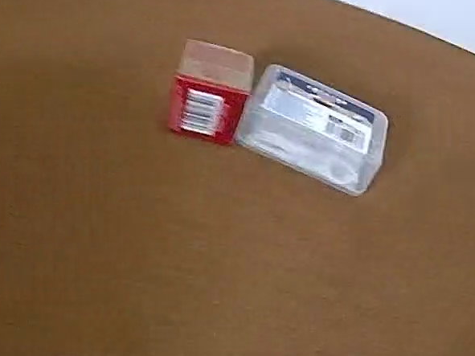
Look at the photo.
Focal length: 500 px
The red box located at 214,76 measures 4.3 cm across.
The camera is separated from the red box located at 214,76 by 27.4 cm.
